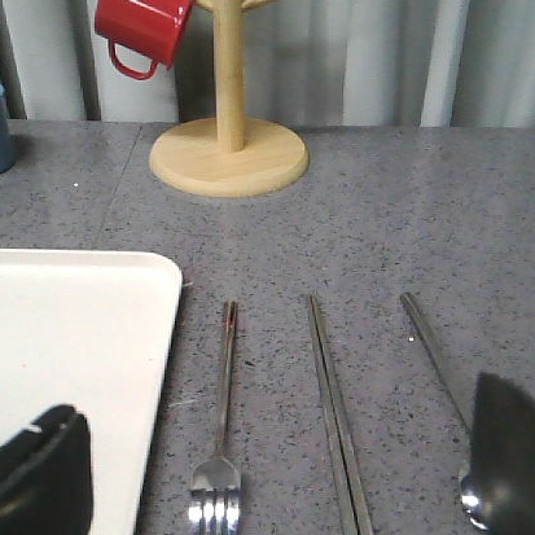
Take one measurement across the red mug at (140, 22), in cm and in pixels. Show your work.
Actual size ≈ 6.9 cm
Edge pixels: (96, 10), (181, 34)
Size in the image = √((181 - 96)² + (34 - 10)²) = 88 px
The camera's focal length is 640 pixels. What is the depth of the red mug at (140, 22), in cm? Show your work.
Distance from the camera = focal length · actual size / size in the image = 640 · 6.9 / 88 = 50.2 cm
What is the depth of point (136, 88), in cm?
67.7
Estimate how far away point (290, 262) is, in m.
0.476
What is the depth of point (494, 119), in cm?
69.9
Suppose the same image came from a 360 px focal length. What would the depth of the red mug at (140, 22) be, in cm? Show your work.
Distance from the camera = focal length · actual size / size in the image = 360 · 6.9 / 88 = 28.2 cm
